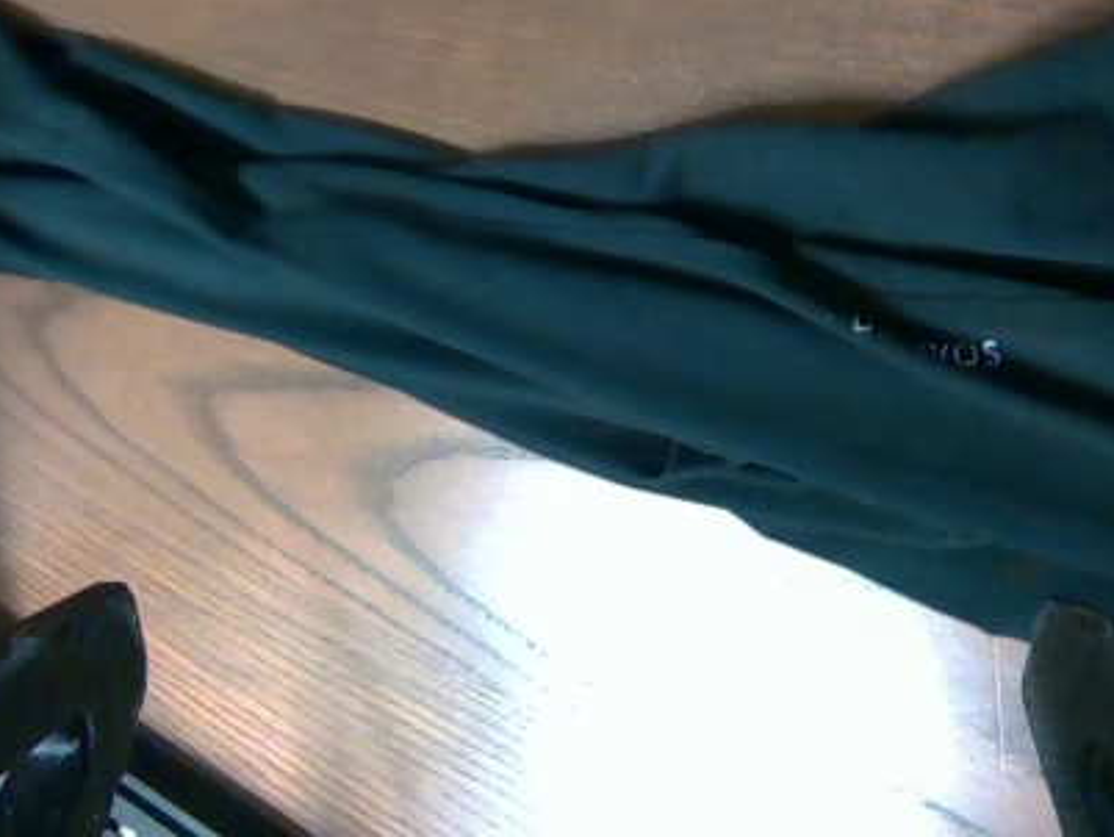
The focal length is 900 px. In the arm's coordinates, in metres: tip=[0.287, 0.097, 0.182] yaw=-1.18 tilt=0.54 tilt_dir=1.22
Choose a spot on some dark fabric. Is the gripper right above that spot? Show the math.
Dark fabric: pixel (1032, 333)
Where the gripper would land: (834, 421)
Gap right in the picture ≈ 0.049 m
Gap up in the picture ≈ 0.026 m
Picture right, in the arm's axes = (cos(yaw), sin(yaw)) = (cos(-1.18), sin(-1.18)) = (0.381, -0.925)
Picture up, in the arm's axes = (-sin(yaw), cos(yaw)) = (0.925, 0.381)
Move = gap right × picture right + gap up × picture up = 0.049 × (0.381, -0.925) + 0.026 × (0.925, 0.381) = (0.043, -0.035) m
Goal = tip + move = (0.287, 0.097) + (0.043, -0.035) = (0.330, 0.062) m
Distance to move = √(0.043² + (-0.035)²) = 0.055 m
Lined up (within 0.02 m)? 0.055 ≥ 0.02, so no
